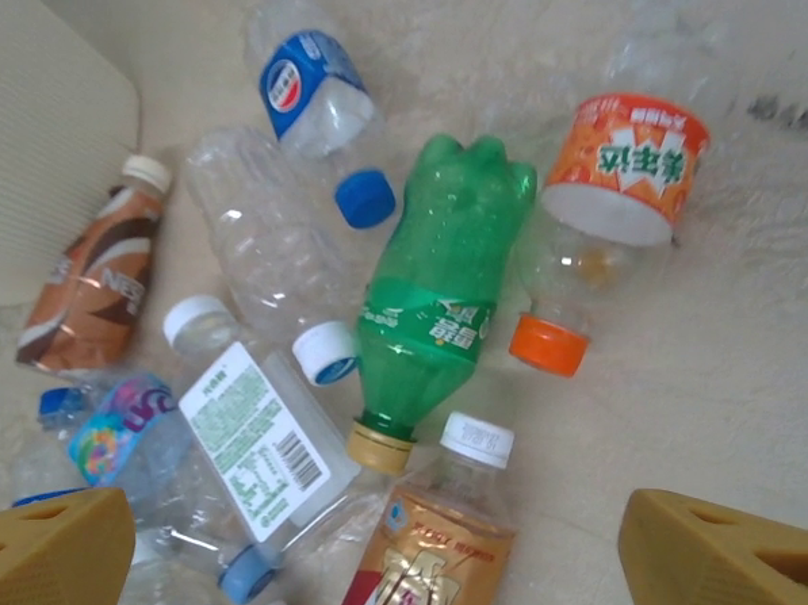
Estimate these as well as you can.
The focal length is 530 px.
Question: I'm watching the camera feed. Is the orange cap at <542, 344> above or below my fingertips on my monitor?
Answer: Above

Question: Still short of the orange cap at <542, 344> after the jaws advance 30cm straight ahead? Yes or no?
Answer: No

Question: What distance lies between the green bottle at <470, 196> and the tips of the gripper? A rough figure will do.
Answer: 18cm

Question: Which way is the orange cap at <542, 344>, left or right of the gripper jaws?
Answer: Right

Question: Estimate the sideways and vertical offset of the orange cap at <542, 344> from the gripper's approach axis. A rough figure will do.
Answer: Right: 7cm, then down: 4cm

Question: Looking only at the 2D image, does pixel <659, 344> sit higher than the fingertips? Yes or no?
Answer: Yes

